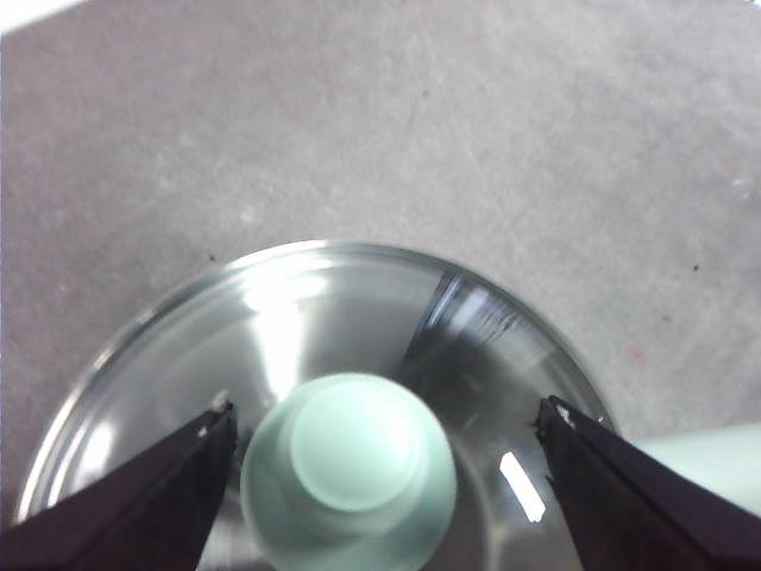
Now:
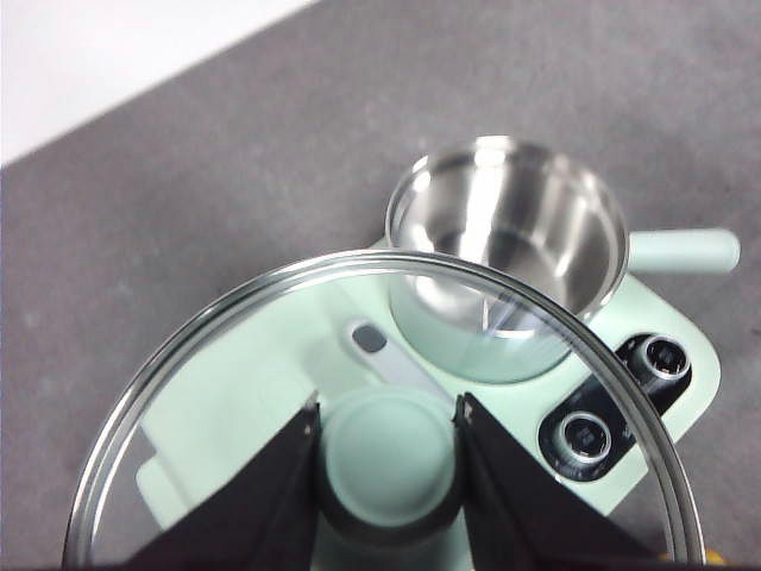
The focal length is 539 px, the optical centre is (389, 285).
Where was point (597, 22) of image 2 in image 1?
[494, 31]
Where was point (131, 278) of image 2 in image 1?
out of view
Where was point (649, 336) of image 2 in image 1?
out of view
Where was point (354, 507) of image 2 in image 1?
moved
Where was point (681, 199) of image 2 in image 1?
[635, 289]
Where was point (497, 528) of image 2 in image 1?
on the gripper
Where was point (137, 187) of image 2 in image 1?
out of view
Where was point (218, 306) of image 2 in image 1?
moved
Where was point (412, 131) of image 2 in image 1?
[231, 195]
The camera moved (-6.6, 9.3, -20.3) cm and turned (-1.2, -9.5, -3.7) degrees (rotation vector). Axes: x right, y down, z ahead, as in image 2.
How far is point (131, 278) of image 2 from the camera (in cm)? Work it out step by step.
Match in image 1: out of view, so can't triangulate
Estimated depth ≈ 50.3 cm
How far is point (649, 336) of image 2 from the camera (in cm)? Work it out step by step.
Match in image 1: out of view, so can't triangulate
Estimated depth ≈ 40.1 cm
